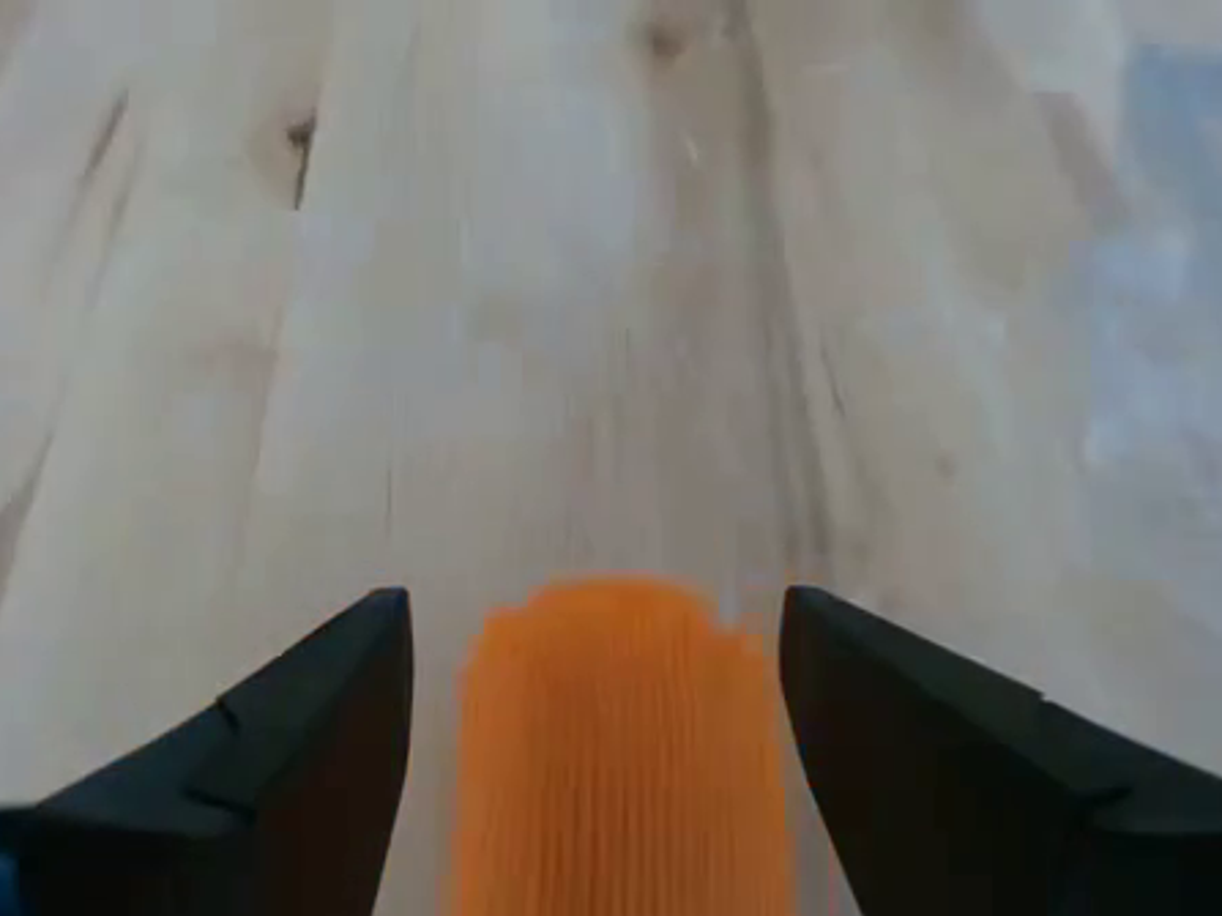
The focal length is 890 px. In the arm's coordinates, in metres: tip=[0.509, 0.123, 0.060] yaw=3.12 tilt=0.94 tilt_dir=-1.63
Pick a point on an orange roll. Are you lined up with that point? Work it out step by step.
Orange roll: at (621, 876)
Spot straight below the gripper: (578, 724)
Error right in the image ≈ 0.005 m
Error up in the image ≈ -0.022 m
Image right, in the arm's axes = (cos(yaw), sin(yaw)) = (cos(3.12), sin(3.12)) = (-1.000, 0.022)
Image up, in the arm's axes = (-sin(yaw), cos(yaw)) = (-0.022, -1.000)
Move = error right × image right + error up × image up = 0.005 × (-1.000, 0.022) + (-0.022) × (-0.022, -1.000) = (-0.005, 0.022) m
New position = tip + move = (0.509, 0.123) + (-0.005, 0.022) = (0.504, 0.145) m
Distance to move = √((-0.005)² + 0.022²) = 0.023 m
Lined up (within 0.02 m)? 0.023 ≥ 0.02, so no
